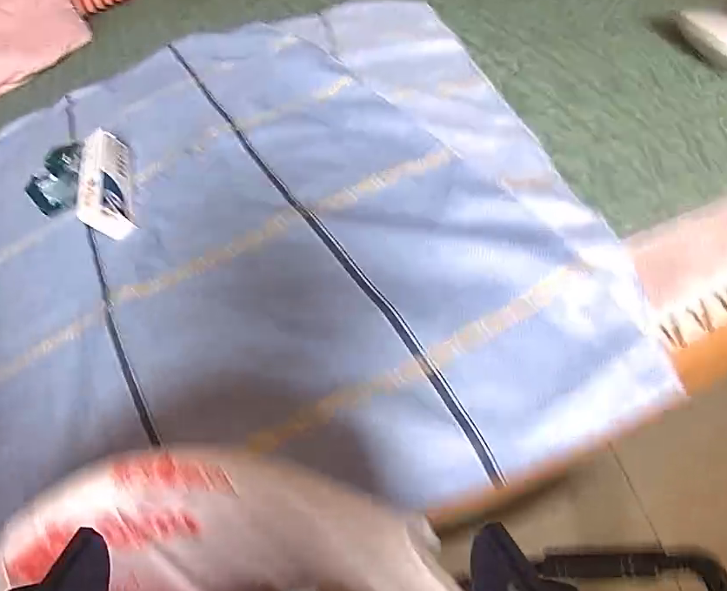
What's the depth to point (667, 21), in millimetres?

Estimated at 627 millimetres.

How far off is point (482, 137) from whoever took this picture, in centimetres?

Depth: 44.5 centimetres.

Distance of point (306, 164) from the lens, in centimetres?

44.8 centimetres, roughly.

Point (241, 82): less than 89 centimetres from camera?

yep

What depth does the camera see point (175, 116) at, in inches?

21.4 inches or so.

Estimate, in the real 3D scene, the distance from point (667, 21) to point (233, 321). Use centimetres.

Roughly 75.3 centimetres in a straight line.

